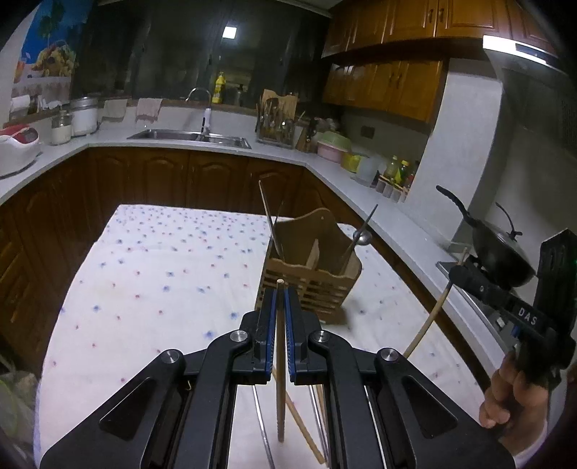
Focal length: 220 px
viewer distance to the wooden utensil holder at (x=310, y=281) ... 33.2 cm
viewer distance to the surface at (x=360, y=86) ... 117.5 cm
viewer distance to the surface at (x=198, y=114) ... 145.0 cm
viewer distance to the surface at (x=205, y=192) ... 128.9 cm
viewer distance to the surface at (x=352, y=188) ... 104.6 cm
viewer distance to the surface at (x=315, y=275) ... 32.0 cm
